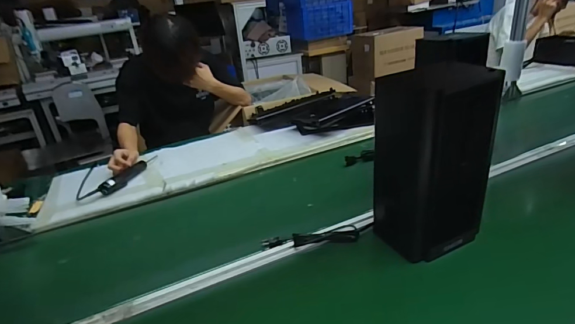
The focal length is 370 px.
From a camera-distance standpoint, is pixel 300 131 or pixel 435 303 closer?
pixel 435 303

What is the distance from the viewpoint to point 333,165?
1190 millimetres

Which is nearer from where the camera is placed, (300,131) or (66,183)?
(66,183)

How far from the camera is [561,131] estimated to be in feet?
5.58

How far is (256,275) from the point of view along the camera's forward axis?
0.81 m

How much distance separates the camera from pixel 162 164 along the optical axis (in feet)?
4.26

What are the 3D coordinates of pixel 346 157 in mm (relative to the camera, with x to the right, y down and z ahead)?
(197, -17, 1226)

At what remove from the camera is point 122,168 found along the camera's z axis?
47.86 inches

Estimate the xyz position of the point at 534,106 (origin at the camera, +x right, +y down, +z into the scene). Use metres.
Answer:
(1.149, -0.260, 1.718)

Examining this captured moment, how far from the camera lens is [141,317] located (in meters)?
0.69

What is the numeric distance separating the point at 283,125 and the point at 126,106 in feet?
2.14

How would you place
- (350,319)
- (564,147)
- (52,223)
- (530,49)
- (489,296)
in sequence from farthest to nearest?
(530,49)
(564,147)
(52,223)
(350,319)
(489,296)

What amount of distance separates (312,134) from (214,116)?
0.63 meters

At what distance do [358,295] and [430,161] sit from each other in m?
0.33

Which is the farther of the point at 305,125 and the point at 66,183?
the point at 305,125

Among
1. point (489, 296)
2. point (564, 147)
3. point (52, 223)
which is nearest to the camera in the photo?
point (489, 296)

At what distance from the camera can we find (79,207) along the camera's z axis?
1.06 m

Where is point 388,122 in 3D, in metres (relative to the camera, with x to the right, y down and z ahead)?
(0.189, -0.074, 0.690)

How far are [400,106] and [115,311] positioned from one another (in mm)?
649

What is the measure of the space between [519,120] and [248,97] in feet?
4.17

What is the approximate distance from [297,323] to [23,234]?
0.74m

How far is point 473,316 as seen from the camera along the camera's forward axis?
0.66m

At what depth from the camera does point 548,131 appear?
1709 millimetres
